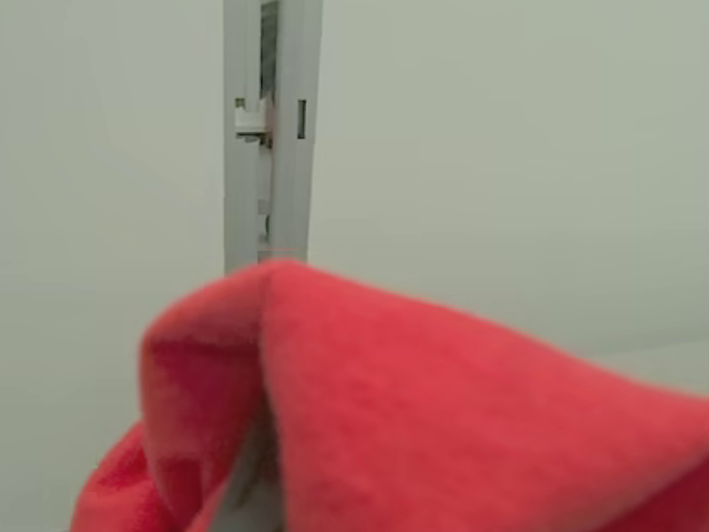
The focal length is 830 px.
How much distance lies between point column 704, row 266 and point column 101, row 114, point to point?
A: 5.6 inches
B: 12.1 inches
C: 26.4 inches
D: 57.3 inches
C
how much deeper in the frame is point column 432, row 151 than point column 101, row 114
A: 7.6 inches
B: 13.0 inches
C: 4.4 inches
C
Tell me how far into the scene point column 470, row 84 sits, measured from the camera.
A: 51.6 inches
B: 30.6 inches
B
